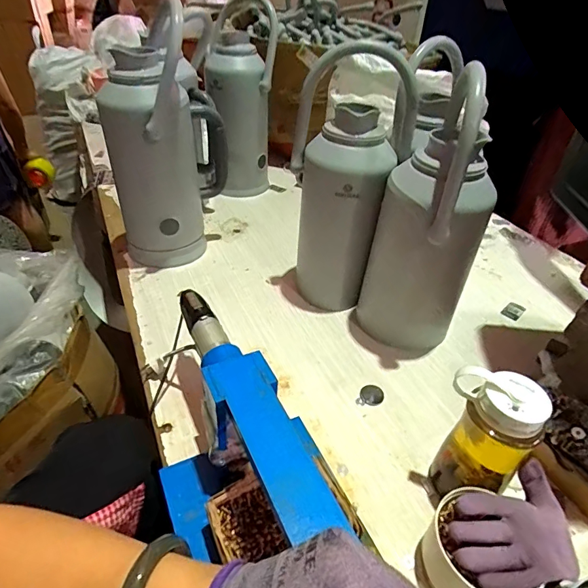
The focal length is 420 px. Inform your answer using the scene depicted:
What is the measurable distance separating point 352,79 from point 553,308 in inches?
25.93

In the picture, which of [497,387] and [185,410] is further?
[185,410]

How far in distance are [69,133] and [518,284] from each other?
2096 mm

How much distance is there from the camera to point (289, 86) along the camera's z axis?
112.8 centimetres

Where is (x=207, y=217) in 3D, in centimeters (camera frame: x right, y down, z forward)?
(-21.6, -19.3, 104.3)

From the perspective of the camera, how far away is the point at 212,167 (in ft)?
3.30

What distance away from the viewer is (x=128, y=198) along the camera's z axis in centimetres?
83.7

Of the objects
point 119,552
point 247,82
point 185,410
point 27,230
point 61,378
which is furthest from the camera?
point 27,230

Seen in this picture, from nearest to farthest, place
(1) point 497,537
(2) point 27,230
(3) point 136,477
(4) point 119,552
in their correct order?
(4) point 119,552
(1) point 497,537
(3) point 136,477
(2) point 27,230

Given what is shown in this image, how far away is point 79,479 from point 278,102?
101.2 centimetres

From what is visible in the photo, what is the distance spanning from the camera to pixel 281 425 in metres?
0.46

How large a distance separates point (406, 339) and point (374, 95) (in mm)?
566

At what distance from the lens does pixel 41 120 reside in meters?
2.09

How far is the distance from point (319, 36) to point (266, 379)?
3.358 feet

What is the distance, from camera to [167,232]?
0.83m

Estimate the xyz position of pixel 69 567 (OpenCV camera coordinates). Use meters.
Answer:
(-0.145, 0.176, 0.268)

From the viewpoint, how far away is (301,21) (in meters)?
1.22

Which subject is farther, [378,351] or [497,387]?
[378,351]

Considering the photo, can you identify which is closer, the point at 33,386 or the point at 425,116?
the point at 425,116

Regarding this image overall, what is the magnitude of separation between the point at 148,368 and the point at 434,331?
487mm

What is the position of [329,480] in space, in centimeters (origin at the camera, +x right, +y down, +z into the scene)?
(4.0, 21.3, 47.5)

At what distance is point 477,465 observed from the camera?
1.605 feet

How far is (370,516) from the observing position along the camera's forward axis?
0.51 m
